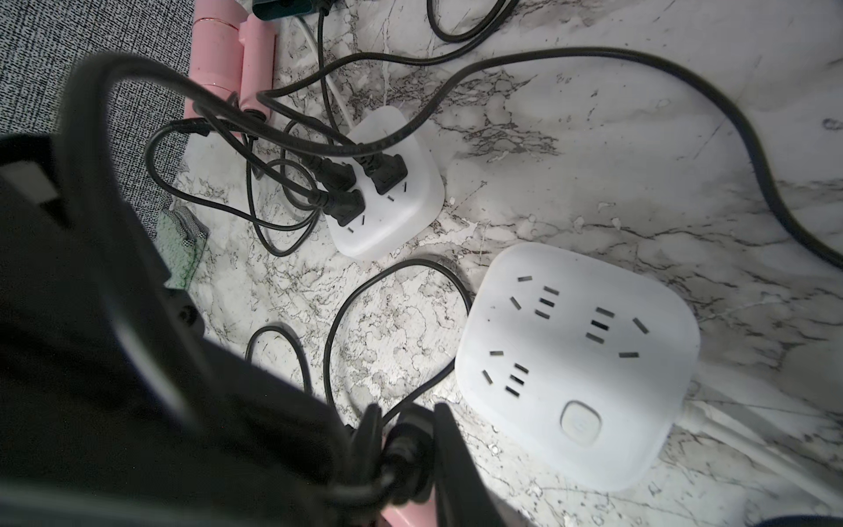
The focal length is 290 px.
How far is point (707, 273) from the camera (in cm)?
14.9
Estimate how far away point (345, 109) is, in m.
0.283
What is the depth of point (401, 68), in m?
0.270
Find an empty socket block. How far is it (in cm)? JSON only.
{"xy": [593, 401], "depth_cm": 14.1}
